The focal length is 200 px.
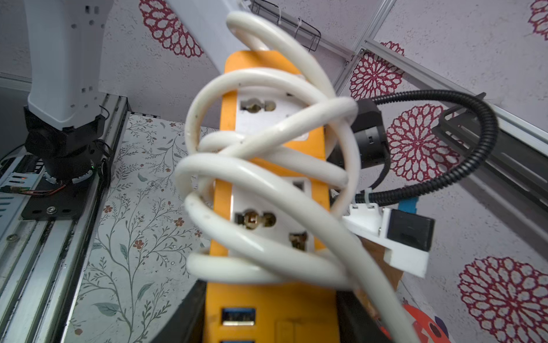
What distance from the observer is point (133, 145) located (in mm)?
500

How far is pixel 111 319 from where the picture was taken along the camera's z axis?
11.09 inches

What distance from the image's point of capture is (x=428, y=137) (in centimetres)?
56.2

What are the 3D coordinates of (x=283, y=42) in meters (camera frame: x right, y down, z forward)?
(0.004, -0.048, 0.078)

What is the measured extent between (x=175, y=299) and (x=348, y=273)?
0.362 m

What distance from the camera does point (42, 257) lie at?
0.965 feet

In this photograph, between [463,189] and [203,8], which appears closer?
[203,8]

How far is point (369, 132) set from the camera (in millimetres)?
212

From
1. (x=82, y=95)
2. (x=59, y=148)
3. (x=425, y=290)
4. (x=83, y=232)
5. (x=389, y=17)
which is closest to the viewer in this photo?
(x=82, y=95)

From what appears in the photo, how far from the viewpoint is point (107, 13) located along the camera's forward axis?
0.720 feet

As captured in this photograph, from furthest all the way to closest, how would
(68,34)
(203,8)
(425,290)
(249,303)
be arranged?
1. (425,290)
2. (68,34)
3. (203,8)
4. (249,303)

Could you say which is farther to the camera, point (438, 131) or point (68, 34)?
point (438, 131)

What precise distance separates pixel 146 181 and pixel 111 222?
109 millimetres

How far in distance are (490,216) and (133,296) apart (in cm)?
73.4

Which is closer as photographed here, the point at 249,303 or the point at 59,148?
the point at 249,303

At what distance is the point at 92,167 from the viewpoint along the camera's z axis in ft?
1.277

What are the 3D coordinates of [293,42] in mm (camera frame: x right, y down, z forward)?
(8, -49, 79)

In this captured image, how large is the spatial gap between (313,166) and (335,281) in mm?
37

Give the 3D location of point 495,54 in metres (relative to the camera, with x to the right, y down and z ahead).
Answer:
(0.508, -0.249, 0.449)

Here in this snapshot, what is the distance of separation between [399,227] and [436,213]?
0.487 meters

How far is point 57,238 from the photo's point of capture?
315 mm

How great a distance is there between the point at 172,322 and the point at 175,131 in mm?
621

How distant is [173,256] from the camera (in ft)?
1.208
